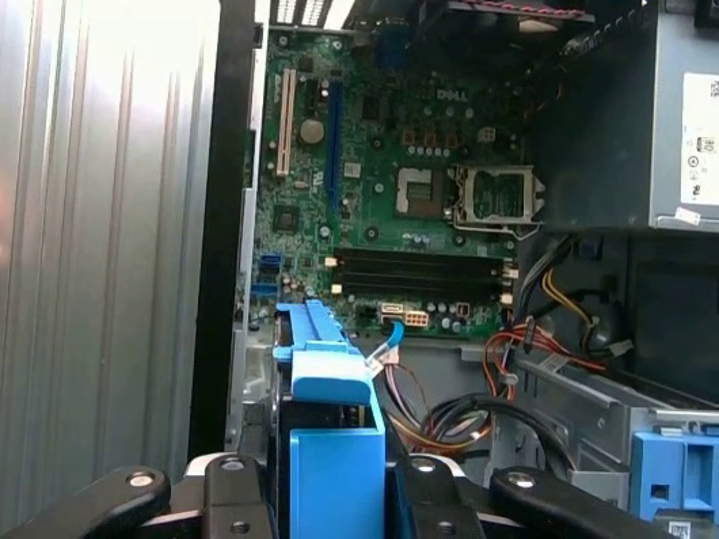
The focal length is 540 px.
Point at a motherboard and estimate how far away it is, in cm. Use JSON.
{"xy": [398, 189], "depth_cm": 44.5}
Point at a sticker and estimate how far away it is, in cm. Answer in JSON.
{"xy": [687, 216], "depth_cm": 31.4}
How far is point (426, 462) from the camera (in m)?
0.11
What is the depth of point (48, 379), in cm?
44.2
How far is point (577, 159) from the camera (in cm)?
38.7
